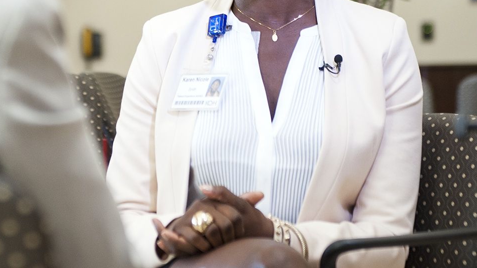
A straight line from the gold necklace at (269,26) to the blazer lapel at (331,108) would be 0.19 meters long.
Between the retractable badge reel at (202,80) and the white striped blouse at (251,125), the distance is 0.10 meters.
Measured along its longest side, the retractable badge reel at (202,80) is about 0.15 meters.
